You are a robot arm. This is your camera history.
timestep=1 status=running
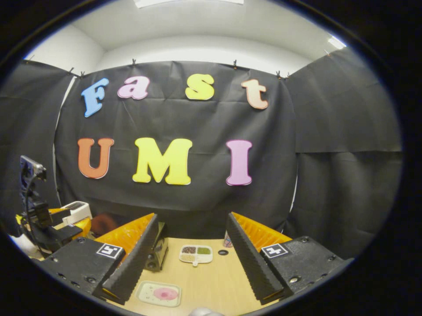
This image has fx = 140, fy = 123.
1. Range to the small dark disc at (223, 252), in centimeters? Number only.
56
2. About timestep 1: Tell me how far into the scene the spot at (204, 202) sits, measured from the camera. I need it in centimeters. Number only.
77
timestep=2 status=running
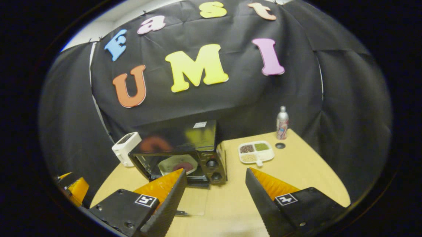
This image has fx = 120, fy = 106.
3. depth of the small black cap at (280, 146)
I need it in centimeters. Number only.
51
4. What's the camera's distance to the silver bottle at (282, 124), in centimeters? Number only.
52
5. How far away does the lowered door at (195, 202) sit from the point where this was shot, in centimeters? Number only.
31
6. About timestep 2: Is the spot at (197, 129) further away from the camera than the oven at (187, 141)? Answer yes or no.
yes
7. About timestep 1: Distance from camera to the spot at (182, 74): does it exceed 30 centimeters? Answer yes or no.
yes
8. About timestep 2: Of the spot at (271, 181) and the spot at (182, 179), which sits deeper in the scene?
spot at (182, 179)
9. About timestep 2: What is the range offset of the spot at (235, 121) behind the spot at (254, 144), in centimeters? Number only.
14
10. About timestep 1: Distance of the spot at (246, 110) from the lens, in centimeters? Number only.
86
